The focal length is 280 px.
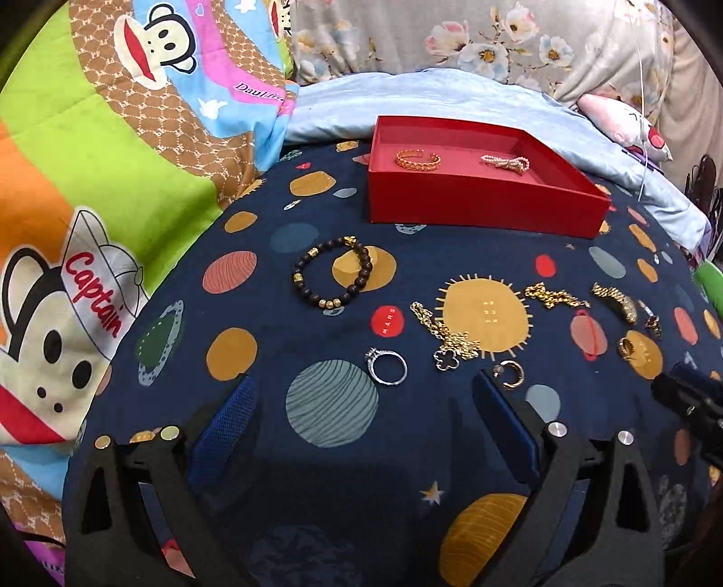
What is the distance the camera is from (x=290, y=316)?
17.1cm

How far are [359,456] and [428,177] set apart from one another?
0.628ft

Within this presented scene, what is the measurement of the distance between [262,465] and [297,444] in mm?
21

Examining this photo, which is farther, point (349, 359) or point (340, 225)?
point (340, 225)

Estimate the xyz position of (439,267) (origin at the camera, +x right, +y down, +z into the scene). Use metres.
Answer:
(0.056, -0.019, 0.196)

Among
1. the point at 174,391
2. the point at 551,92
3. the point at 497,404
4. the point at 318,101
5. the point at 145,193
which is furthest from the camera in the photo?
the point at 551,92

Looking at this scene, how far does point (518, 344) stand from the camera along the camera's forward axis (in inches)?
5.83

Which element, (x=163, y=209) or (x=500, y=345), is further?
(x=163, y=209)

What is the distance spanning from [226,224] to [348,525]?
27.8cm

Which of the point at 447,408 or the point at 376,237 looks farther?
the point at 376,237

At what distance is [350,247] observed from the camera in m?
0.22

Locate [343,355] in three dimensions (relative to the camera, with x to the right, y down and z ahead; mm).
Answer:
(-10, 34, 152)

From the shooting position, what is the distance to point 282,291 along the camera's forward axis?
0.19m

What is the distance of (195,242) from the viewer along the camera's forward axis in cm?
24.6

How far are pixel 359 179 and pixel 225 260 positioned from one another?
173 mm

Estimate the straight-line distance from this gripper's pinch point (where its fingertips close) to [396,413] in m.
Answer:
0.03

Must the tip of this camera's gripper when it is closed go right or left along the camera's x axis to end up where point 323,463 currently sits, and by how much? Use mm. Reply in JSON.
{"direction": "left", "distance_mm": 18}

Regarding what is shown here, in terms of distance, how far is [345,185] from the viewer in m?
0.29

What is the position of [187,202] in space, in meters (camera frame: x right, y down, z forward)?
(-0.179, -0.094, 0.234)

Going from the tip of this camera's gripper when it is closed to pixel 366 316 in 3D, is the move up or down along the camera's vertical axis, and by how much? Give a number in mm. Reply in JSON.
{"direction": "up", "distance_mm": 21}

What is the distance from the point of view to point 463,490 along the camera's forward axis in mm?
97

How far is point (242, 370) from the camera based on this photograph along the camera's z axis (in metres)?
0.15

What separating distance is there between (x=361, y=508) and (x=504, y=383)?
3.78 inches

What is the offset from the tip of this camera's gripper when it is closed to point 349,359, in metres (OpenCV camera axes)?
(-0.006, 0.002, 0.019)

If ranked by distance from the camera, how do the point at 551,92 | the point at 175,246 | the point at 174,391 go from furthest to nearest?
the point at 551,92 > the point at 175,246 > the point at 174,391

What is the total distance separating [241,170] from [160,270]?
18.4 centimetres

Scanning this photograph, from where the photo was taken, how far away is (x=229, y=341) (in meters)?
0.16
